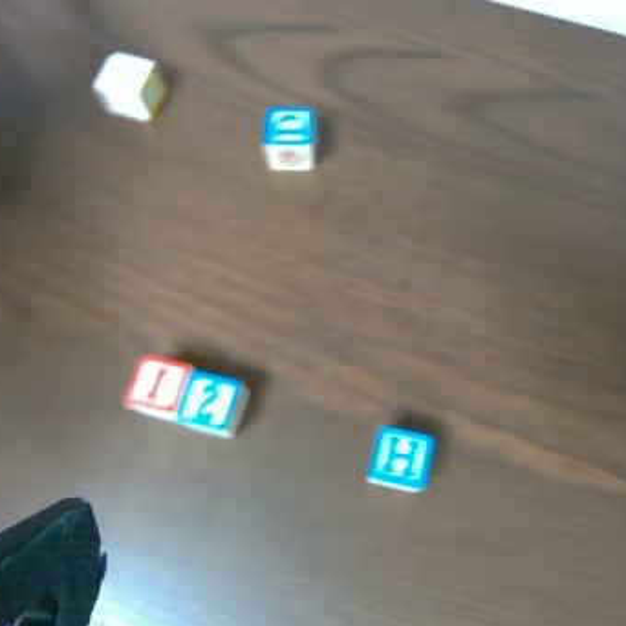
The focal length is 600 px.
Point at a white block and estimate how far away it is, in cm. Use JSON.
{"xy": [129, 83], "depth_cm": 39.8}
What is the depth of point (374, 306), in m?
0.388
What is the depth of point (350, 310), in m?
0.386
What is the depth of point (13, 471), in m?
0.350
